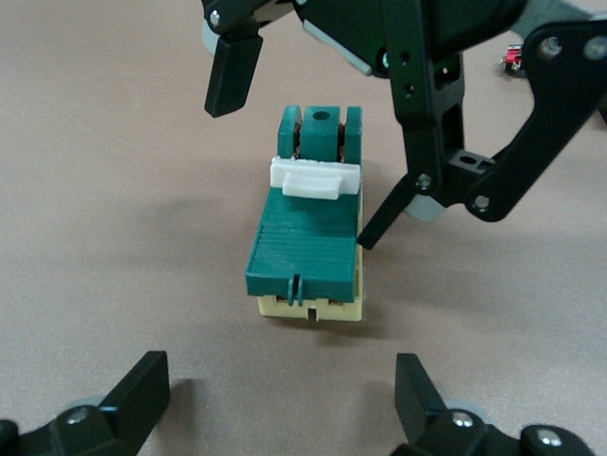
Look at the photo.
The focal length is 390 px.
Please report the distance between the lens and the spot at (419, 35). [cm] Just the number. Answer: 11.3
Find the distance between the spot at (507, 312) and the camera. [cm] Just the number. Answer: 16.9
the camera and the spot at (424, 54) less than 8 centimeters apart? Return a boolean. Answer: False
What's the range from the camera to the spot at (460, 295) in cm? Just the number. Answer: 17.6
